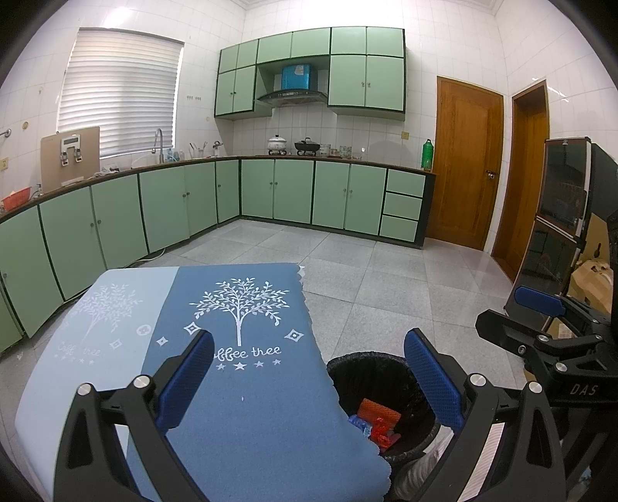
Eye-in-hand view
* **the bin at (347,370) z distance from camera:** 60cm
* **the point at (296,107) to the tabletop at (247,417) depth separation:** 226cm
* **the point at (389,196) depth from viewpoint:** 209cm
